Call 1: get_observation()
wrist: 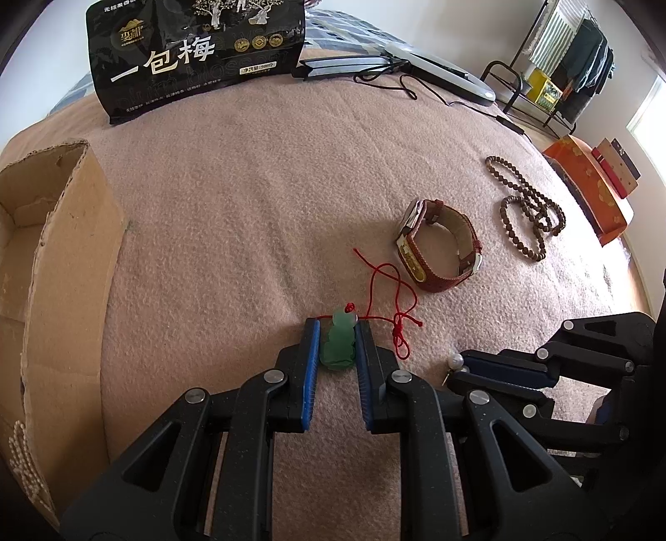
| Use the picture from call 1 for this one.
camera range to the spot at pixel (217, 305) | 4.5 in |
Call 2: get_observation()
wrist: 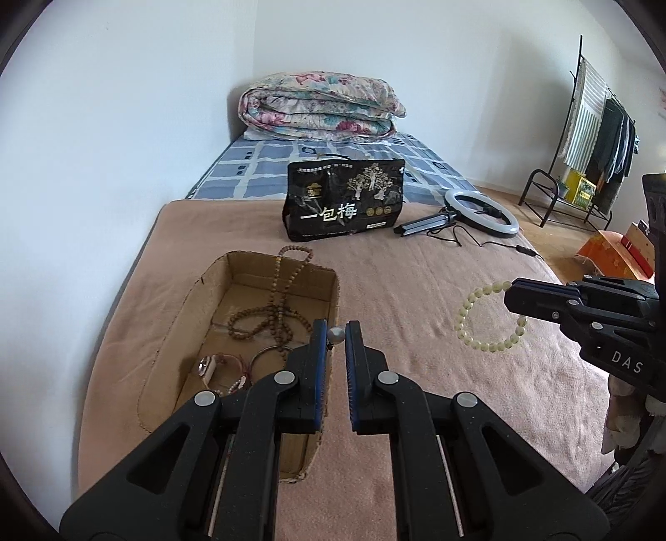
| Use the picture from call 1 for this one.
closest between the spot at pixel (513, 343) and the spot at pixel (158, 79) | the spot at pixel (513, 343) |
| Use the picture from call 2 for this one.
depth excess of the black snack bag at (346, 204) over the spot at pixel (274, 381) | 15.5 in |
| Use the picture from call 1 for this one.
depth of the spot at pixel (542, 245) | 7.3 in |
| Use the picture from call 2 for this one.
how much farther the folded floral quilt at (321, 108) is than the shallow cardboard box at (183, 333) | 27.9 in |
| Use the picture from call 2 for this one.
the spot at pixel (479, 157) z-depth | 64.4 in |
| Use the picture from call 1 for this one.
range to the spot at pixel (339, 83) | 9.9 in |
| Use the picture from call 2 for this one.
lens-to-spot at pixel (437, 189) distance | 31.2 in |
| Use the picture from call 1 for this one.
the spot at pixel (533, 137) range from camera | 54.0 in |
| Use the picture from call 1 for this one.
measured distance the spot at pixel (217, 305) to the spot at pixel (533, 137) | 89.9 in |
